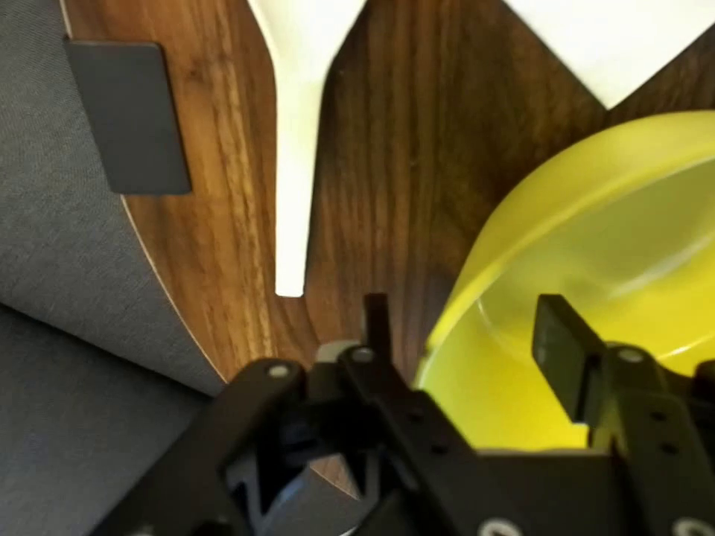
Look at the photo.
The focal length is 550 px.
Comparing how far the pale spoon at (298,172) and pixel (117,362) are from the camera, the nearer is the pale spoon at (298,172).
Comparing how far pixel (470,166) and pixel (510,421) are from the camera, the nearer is pixel (470,166).
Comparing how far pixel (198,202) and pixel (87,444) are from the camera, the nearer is pixel (198,202).
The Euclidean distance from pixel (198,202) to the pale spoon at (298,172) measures 0.041m.
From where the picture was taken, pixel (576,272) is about 0.212m away.
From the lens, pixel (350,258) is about 0.208m away.
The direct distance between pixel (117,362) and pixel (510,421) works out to 1.139m.
